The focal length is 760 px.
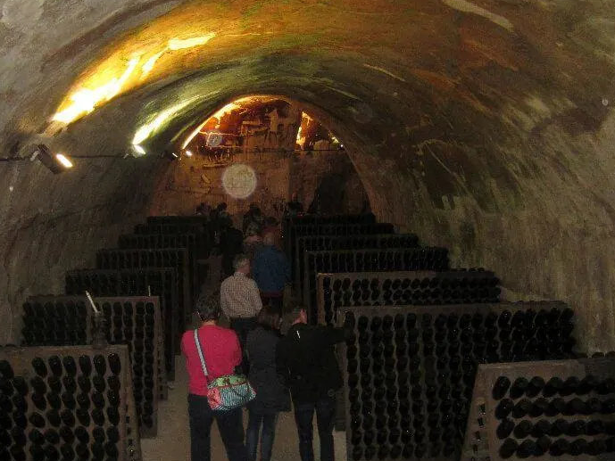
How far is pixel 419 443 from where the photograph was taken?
18.2ft

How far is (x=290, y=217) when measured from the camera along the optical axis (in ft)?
45.6

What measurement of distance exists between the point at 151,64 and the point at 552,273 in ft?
12.3

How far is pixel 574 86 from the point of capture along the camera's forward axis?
4.57 meters

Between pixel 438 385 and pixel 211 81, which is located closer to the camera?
pixel 438 385

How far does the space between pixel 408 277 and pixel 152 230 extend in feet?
21.8

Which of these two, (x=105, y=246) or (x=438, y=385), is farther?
(x=105, y=246)

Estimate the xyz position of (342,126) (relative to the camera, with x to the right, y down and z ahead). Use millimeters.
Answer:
(606, -1841, 13540)

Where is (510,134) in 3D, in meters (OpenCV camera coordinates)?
(1.62, -0.77, 6.27)

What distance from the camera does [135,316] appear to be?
6450mm

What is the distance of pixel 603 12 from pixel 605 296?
2606 mm

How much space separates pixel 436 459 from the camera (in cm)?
554

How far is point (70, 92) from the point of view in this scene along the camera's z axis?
194 inches

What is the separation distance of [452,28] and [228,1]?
1439mm

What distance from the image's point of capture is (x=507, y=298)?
7840 millimetres

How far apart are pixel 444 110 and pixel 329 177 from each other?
16508 mm

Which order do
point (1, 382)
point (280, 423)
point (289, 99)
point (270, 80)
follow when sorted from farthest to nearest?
point (289, 99) > point (270, 80) > point (280, 423) > point (1, 382)

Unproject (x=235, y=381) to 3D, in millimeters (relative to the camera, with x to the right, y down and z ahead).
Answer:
(-456, 950, 4761)

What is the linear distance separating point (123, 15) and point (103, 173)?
17.0ft

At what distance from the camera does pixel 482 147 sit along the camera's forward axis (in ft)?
23.8

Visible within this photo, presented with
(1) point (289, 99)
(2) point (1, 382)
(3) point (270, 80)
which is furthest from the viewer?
(1) point (289, 99)

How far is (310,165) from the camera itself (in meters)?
24.1

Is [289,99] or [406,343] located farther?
[289,99]
